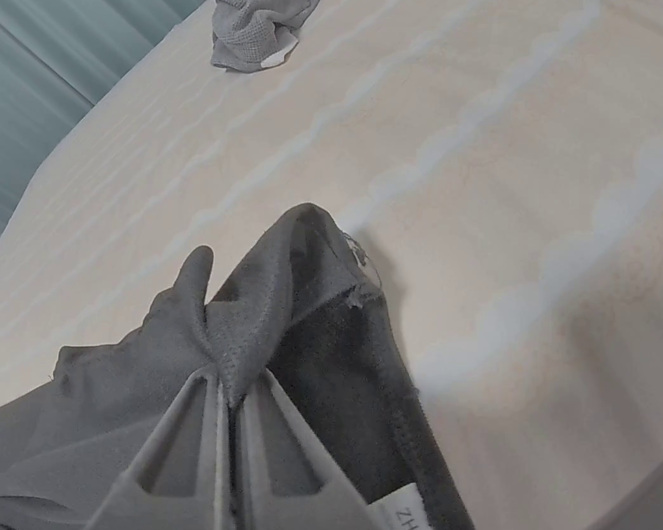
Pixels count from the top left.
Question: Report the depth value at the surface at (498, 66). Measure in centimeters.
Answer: 15 centimeters

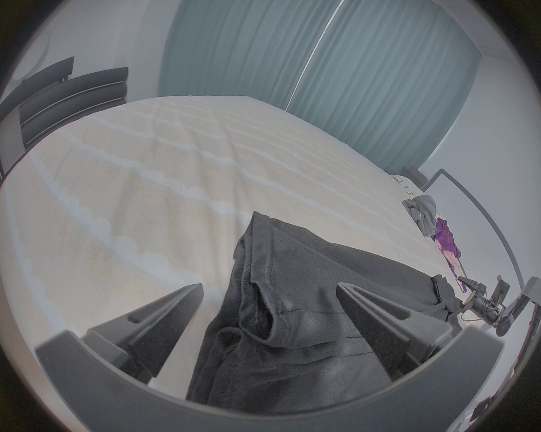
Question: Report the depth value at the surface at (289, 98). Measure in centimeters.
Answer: 114 centimeters

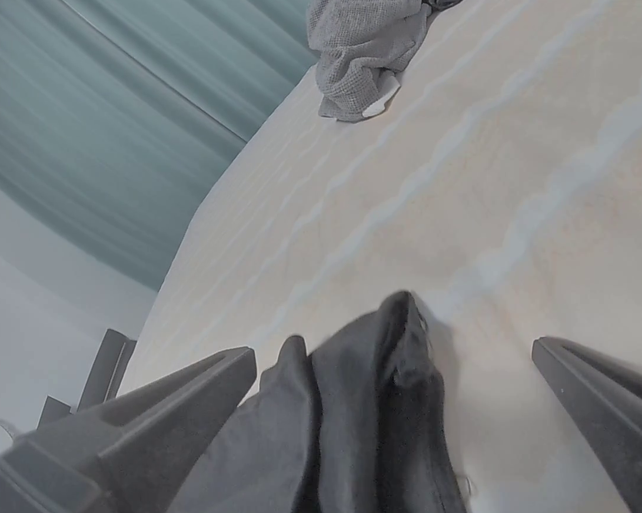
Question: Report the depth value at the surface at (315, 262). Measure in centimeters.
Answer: 22 centimeters

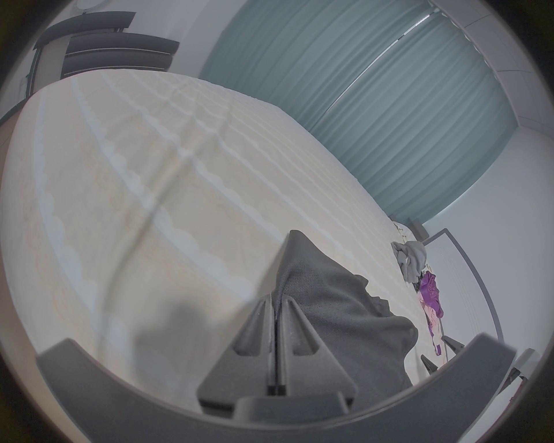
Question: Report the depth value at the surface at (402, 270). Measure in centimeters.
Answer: 44 centimeters

